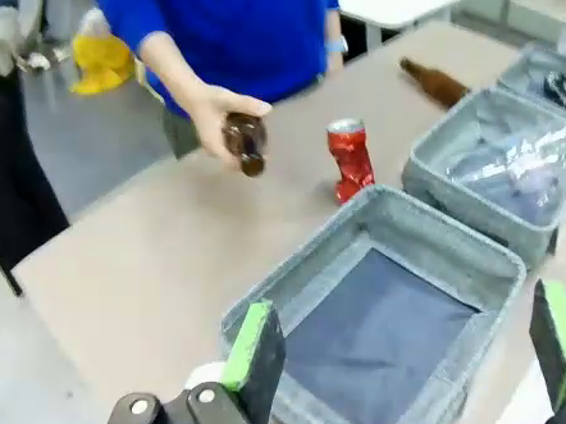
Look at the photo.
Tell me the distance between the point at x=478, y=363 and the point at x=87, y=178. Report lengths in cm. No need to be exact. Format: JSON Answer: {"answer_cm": 182}
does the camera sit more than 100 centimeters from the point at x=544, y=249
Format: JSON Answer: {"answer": false}
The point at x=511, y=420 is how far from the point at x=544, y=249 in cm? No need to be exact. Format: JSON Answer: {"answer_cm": 25}
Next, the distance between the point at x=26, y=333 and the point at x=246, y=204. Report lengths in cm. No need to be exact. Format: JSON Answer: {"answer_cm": 117}
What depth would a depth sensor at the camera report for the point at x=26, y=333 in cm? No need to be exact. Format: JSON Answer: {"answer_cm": 138}
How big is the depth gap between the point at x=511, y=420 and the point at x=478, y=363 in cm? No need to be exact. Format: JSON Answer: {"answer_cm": 14}
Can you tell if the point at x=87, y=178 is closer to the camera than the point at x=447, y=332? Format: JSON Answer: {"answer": false}
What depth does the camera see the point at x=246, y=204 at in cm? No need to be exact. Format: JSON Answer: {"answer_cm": 67}
